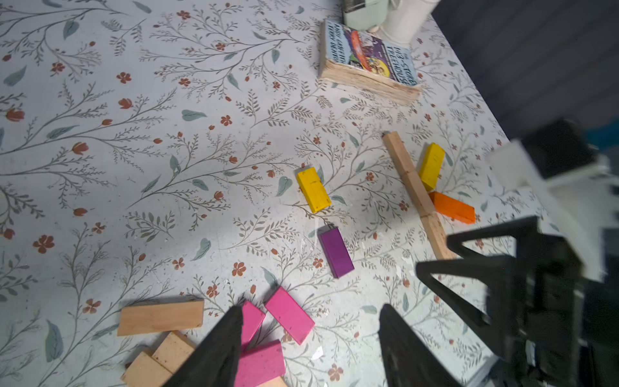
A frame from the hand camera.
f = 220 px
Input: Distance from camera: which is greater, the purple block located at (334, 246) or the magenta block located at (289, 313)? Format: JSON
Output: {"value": "purple block"}
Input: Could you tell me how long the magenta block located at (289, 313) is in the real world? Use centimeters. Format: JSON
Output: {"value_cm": 6}
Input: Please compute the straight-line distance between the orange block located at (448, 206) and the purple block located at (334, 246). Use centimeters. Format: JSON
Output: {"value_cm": 23}
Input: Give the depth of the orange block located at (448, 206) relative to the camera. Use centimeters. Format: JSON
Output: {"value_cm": 38}
